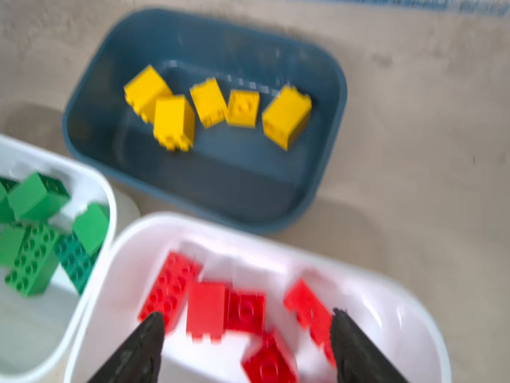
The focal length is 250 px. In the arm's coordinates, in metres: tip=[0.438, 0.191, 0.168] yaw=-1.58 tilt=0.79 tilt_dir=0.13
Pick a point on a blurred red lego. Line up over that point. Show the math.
Blurred red lego: at (269, 368)
Where the gripper would land: (266, 297)
Offset right in the picture ≈ 0.001 m
Offset up in the picture ≈ -0.045 m
Picture right, in the arm's axes = (cos(yaw), sin(yaw)) = (cos(-1.58), sin(-1.58)) = (-0.009, -1.000)
Picture up, in the arm's axes = (-sin(yaw), cos(yaw)) = (1.000, -0.009)
Move = offset right × picture right + offset up × picture up = 0.001 × (-0.009, -1.000) + (-0.045) × (1.000, -0.009) = (-0.045, -0.001) m
Target = tip + move = (0.438, 0.191) + (-0.045, -0.001) = (0.393, 0.190) m
Distance to move = √((-0.045)² + (-0.001)²) = 0.045 m
Lined up before the move (within 0.02 m)? 0.045 ≥ 0.02, so no
